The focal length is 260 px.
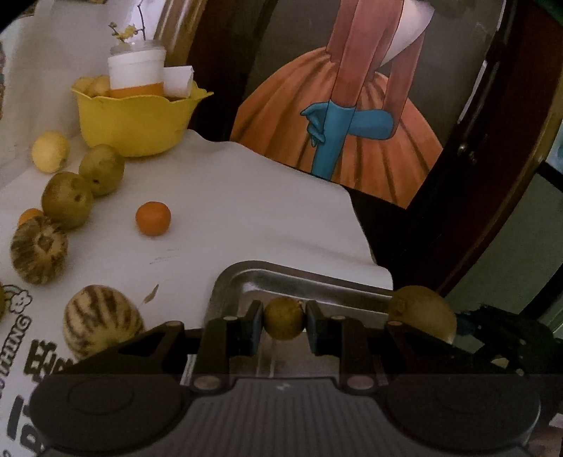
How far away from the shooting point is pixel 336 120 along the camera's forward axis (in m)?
0.624

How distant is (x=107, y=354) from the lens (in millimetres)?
64

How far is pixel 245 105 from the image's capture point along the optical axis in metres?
0.601

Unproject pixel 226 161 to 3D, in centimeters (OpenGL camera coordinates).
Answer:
(-9.0, 13.0, -39.2)

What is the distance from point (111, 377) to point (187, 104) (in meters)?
0.319

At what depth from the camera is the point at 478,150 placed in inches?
24.42

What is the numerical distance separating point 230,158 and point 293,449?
1.362 feet

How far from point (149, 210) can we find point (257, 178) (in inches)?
7.93

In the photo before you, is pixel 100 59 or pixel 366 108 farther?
pixel 366 108

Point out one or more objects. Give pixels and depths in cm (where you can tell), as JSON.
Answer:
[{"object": "white cloth", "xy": [229, 211], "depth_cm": 29.2}, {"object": "painting", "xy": [352, 134], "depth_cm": 64.8}, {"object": "metal tray", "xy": [246, 278], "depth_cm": 21.3}, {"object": "yellow fruit", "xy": [49, 151]}, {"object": "small round brownish-green fruit", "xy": [283, 316], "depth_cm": 12.9}, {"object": "yellow bowl", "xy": [135, 120], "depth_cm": 24.9}]

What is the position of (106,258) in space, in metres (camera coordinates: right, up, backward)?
(-0.148, -0.013, -0.181)

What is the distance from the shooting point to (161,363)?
0.065 meters

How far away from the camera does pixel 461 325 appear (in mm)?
176

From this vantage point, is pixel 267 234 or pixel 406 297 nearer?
pixel 406 297

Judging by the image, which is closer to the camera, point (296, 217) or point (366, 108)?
point (296, 217)

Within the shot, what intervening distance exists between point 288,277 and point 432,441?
0.192 m

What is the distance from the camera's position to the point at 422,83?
541mm

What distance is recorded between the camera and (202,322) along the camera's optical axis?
17.5 cm
